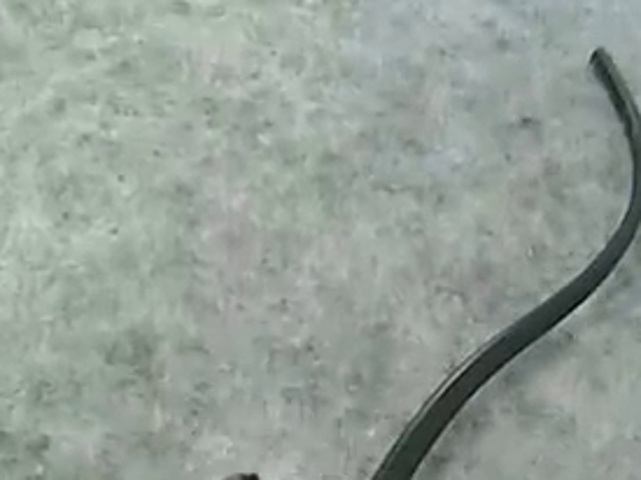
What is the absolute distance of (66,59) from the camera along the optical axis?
0.768 feet

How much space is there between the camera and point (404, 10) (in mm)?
246

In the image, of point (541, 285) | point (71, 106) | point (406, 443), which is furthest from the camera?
point (71, 106)

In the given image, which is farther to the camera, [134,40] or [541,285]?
[134,40]

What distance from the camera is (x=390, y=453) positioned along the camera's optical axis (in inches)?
6.97

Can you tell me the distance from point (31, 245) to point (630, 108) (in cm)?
12.8

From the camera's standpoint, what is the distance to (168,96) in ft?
0.75

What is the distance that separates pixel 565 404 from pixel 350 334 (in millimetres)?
41

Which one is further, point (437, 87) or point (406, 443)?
point (437, 87)

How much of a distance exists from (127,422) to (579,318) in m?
0.09

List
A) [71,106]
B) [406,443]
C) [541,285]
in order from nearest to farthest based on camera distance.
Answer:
1. [406,443]
2. [541,285]
3. [71,106]

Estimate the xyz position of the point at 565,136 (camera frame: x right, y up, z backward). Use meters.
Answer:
(0.052, 0.022, -0.224)

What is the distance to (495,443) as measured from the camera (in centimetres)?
18.1

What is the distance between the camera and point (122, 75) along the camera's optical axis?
0.23m

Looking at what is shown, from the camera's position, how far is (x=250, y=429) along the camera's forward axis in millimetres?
182

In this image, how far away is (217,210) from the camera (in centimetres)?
21.0

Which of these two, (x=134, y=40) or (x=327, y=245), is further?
(x=134, y=40)

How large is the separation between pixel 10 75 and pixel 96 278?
5.7cm

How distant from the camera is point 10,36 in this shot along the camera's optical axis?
23.7 cm

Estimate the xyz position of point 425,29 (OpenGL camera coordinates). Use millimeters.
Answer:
(24, 48, -242)

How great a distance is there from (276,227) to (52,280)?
4.3cm

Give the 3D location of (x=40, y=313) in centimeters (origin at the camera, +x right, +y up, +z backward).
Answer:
(-5.1, -1.4, -19.5)

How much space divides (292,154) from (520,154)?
1.88 inches
